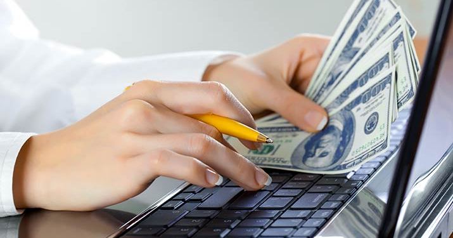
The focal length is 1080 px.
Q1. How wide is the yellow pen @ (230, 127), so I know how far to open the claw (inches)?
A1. 0.4 inches, roughly.

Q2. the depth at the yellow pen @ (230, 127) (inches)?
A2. Maybe 29.6 inches.

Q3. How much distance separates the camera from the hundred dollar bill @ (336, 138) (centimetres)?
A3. Approximately 85.8 centimetres.

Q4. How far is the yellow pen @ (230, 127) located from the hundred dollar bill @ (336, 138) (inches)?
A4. Around 5.3 inches, point to point.

